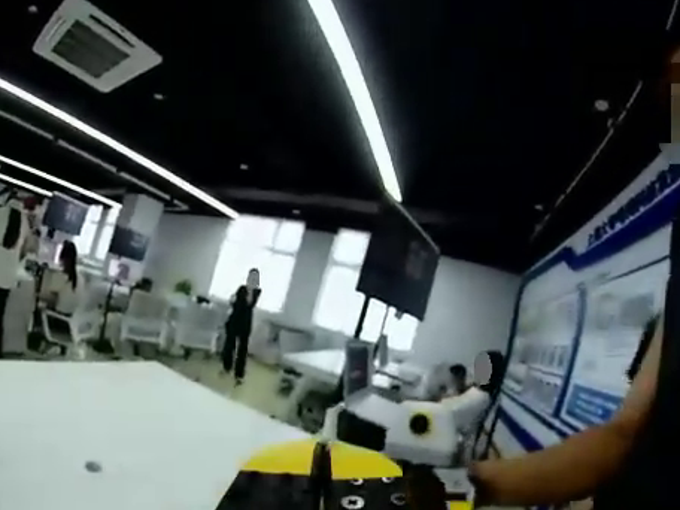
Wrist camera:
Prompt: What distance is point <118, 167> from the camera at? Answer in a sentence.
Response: Point <118, 167> sits about 4.25 m away.

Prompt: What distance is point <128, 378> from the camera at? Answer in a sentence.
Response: Point <128, 378> sits about 0.88 m away.

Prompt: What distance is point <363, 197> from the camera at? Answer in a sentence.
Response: Point <363, 197> sits about 4.25 m away.

